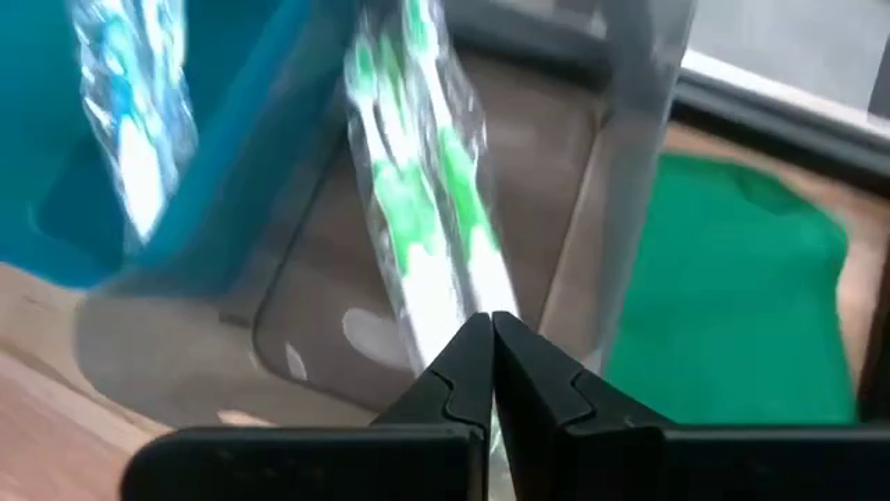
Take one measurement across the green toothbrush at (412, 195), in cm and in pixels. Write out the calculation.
True size: about 1.9 cm
Endpoints: (380, 204), (431, 190)
Size in pixels = sqrt((431 - 380)^2 + (204 - 190)^2) = 53 px
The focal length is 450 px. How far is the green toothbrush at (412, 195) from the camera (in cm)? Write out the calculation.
Depth = focal length * true size / size in pixels = 450 * 1.9 / 53 = 16.1 cm
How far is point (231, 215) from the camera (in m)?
0.173
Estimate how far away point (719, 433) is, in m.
0.035
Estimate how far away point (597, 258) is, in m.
0.200
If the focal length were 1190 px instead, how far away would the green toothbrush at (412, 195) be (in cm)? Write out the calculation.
Depth = focal length * true size / size in pixels = 1190 * 1.9 / 53 = 42.7 cm
